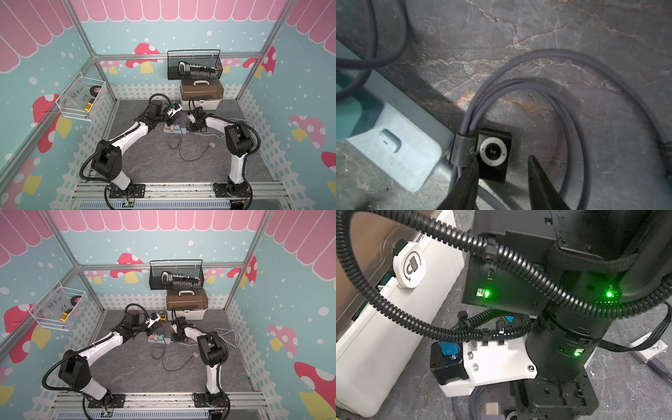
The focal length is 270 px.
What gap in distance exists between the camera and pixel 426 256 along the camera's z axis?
0.39m

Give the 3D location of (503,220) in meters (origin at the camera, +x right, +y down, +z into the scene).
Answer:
(0.000, -0.050, 0.155)

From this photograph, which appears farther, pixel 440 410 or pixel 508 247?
pixel 440 410

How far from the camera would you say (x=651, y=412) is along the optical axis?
0.33 metres

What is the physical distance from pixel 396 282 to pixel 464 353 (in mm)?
156

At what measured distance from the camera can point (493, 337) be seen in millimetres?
231

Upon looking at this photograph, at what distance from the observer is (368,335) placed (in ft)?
1.02

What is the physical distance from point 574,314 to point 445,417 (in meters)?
0.24

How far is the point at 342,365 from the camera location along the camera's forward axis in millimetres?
282

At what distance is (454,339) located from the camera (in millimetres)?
212

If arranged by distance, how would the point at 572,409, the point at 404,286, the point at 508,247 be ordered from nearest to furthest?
1. the point at 508,247
2. the point at 572,409
3. the point at 404,286

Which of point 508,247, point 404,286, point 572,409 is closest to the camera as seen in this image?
point 508,247

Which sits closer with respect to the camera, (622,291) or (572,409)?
(622,291)

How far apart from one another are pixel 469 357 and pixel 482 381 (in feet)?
0.07

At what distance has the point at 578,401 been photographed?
246mm

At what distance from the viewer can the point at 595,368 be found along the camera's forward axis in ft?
1.22

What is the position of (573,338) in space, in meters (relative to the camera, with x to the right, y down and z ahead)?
(0.052, 0.016, 0.207)

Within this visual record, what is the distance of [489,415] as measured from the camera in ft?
0.35

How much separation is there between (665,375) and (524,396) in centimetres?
21.2

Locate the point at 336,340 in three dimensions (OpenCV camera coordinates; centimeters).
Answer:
(-17.3, 2.5, 27.1)

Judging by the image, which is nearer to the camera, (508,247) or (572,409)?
(508,247)

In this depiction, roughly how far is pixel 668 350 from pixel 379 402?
39.6 centimetres
